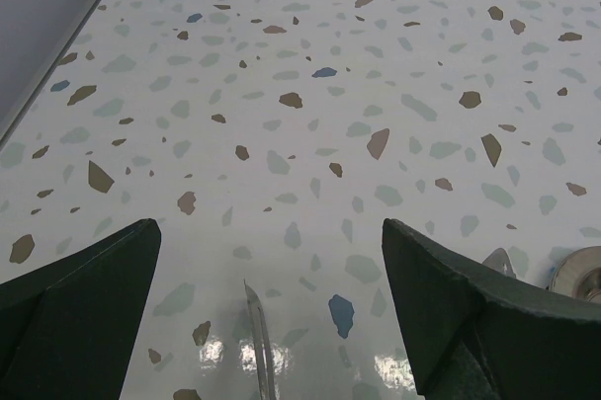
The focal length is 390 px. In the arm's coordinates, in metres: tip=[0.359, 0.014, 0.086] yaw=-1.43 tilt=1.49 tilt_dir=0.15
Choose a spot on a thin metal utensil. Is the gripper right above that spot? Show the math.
Thin metal utensil: at (257, 316)
Going straight down, the gripper lands at: (288, 294)
Gap right in the picture ≈ -0.016 m
Gap up in the picture ≈ -0.011 m
Picture right, in the arm's axes = (cos(yaw), sin(yaw)) = (cos(-1.43), sin(-1.43)) = (0.140, -0.990)
Picture up, in the arm's axes = (-sin(yaw), cos(yaw)) = (0.990, 0.140)
Move = gap right × picture right + gap up × picture up = -0.016 × (0.140, -0.990) + (-0.011) × (0.990, 0.140) = (-0.013, 0.014) m
New position = tip + move = (0.359, 0.014) + (-0.013, 0.014) = (0.346, 0.028) m
Distance to move = √((-0.013)² + 0.014²) = 0.019 m
Lined up (within 0.02 m)? 0.019 < 0.02, so yes
